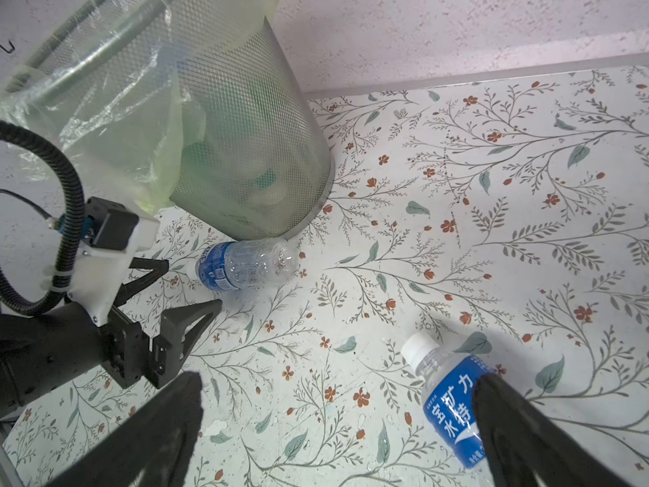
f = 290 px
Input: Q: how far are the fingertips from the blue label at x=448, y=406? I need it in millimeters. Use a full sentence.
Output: The blue label at x=448, y=406 sits 159 mm from the gripper's fingertips.
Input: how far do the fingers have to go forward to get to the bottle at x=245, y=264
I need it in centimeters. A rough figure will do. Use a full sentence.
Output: Looking down the gripper's axis, the fingertips are behind the bottle at x=245, y=264 by 25 cm.
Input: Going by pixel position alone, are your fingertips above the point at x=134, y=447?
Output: Yes.
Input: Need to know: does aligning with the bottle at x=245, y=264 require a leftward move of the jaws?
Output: yes
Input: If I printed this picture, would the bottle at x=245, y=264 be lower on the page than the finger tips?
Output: No.
